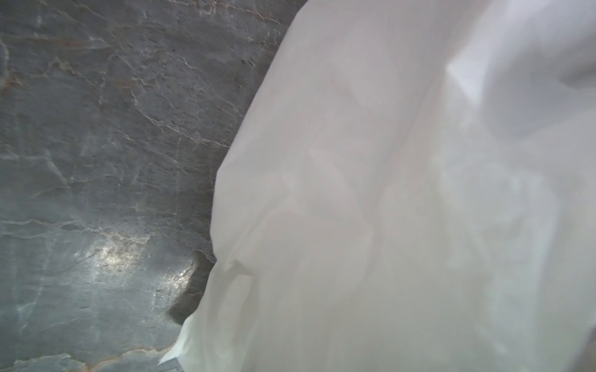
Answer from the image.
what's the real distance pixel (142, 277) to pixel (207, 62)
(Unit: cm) 11.0
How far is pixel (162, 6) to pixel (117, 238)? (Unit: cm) 10.8
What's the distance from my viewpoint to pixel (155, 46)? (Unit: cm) 10.5
